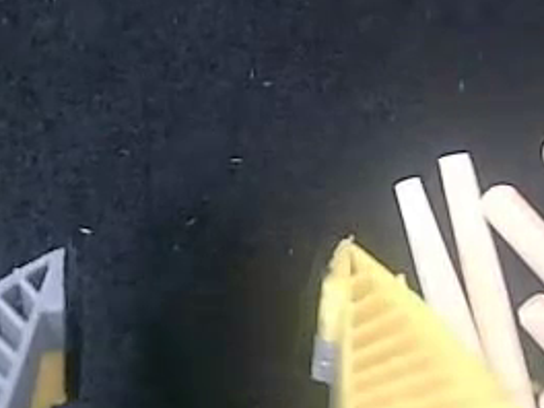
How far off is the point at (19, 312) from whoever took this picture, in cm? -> Depth: 10.6 centimeters.
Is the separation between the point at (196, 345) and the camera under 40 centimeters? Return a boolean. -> True
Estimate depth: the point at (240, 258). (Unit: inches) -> Close to 5.7 inches.
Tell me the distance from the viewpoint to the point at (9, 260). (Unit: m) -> It's 0.145 meters away.
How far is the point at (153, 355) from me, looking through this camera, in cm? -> It's about 14.3 centimeters away.
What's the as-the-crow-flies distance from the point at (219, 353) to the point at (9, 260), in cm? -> It's about 3.6 centimeters.
